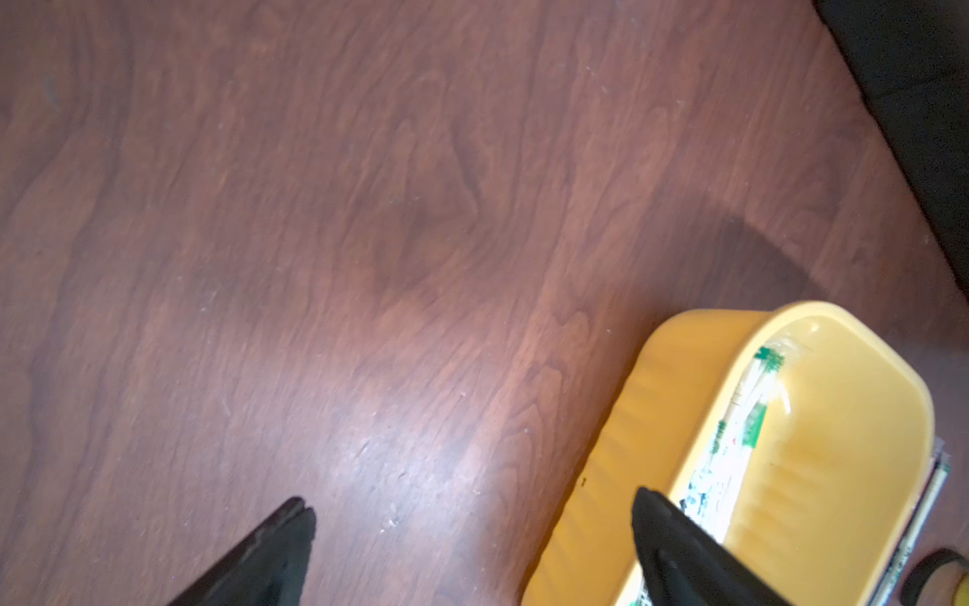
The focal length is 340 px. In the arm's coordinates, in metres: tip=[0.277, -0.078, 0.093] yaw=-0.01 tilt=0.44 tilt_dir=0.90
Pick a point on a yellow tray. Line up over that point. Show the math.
Yellow tray: at (839, 463)
Spot straight below the gripper: (436, 393)
Offset right in the image ≈ 0.239 m
Offset up in the image ≈ -0.053 m
Image right, in the arm's axes = (cos(yaw), sin(yaw)) = (cos(-0.01), sin(-0.01)) = (1.000, -0.010)
Image up, in the arm's axes = (-sin(yaw), cos(yaw)) = (0.010, 1.000)
Move = offset right · image right + offset up · image up = 0.239 · (1.000, -0.010) + (-0.053) · (0.010, 1.000) = (0.238, -0.055) m
New position = tip + move = (0.277, -0.078) + (0.238, -0.055) = (0.515, -0.133) m
Length of the move = √(0.238² + (-0.055)²) = 0.244 m
Lined up already (within 0.02 m)? 0.244 ≥ 0.02, so no
